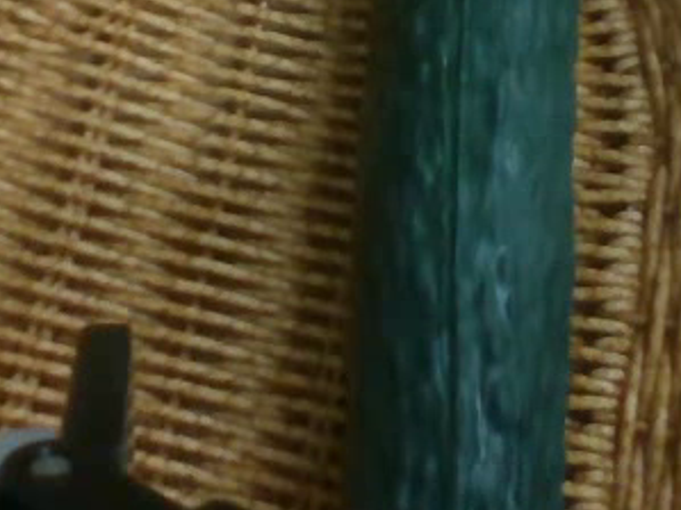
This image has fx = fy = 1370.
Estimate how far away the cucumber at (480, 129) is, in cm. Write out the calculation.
Actual size: about 3.6 cm
Opposite edges: (373, 125), (575, 133)
Apparent size = sqrt((575 - 373)^2 + (133 - 125)^2) = 202 px
Depth = focal length * actual size / apparent size = 1370 * 3.6 / 202 = 24.4 cm
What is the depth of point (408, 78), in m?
0.25
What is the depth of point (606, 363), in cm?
26.2
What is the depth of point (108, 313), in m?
0.27
